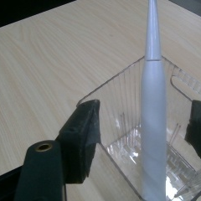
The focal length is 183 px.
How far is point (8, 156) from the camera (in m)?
0.236
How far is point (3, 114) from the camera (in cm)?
27.4
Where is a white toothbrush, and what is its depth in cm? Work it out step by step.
Pixel: (152, 113)
Endpoints: (141, 100), (166, 100)
Apparent size = 166 - 141 = 25 px
True size: about 2.2 cm
Distance from the camera = focal length * true size / apparent size = 183 * 2.2 / 25 = 16.1 cm
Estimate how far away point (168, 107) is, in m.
0.197
